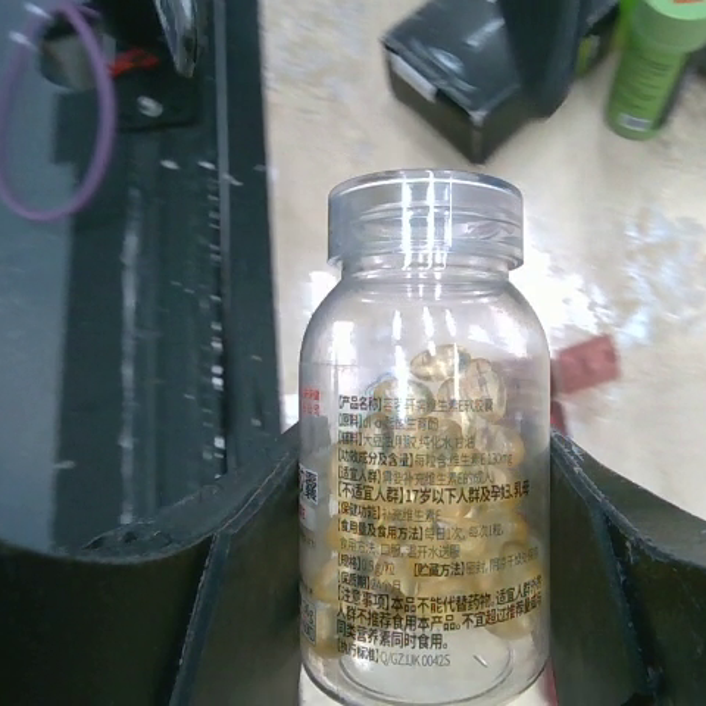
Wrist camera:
The separation between the fingertips and the pill bottle near (425, 378) measures 53mm.
The side-to-side move that centers the gripper on the green bottle near (667, 30) is 134mm to the right.
The fingertips would draw even with the green bottle near (667, 30) after a forward move of 271mm.
